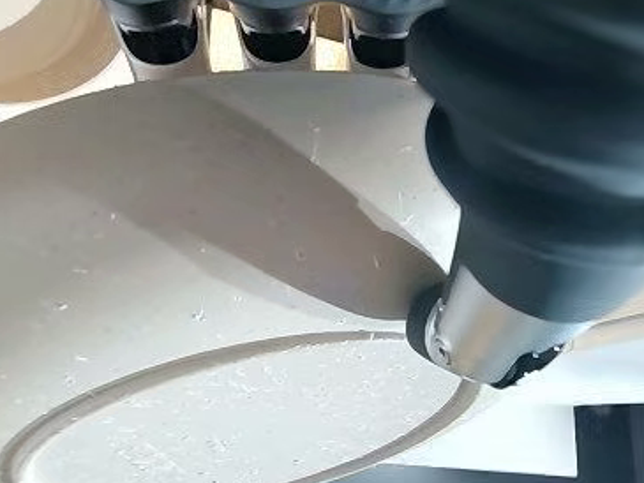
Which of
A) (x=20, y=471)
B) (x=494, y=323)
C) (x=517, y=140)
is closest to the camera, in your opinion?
(x=517, y=140)

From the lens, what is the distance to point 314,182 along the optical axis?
110 mm

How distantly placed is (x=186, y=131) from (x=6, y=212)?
37 millimetres

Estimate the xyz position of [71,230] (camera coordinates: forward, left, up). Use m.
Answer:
(0.107, 0.048, 0.002)

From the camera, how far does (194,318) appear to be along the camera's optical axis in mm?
115

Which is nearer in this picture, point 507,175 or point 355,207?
point 507,175

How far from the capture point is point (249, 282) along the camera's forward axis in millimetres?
113

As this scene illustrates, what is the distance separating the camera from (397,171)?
0.113 metres

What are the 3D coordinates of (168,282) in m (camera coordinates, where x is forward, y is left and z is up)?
(0.111, 0.031, -0.008)

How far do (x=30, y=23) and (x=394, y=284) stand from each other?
0.263m

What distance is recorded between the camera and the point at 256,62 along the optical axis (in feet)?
0.447

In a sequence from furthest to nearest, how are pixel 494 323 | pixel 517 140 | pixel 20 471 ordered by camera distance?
pixel 20 471 > pixel 494 323 > pixel 517 140

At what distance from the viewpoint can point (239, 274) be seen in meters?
0.112

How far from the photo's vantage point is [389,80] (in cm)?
11.3

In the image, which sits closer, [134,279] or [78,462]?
[134,279]

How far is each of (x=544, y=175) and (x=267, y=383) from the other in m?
0.106

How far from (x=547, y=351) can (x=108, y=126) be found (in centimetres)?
9.1

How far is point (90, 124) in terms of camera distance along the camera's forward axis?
108mm

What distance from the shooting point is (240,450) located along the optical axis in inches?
7.63

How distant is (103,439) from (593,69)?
15.0 centimetres

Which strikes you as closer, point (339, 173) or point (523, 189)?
point (523, 189)

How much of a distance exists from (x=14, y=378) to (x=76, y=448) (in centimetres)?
4.6

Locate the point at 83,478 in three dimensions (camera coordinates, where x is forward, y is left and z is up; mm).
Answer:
(171, 75, -75)
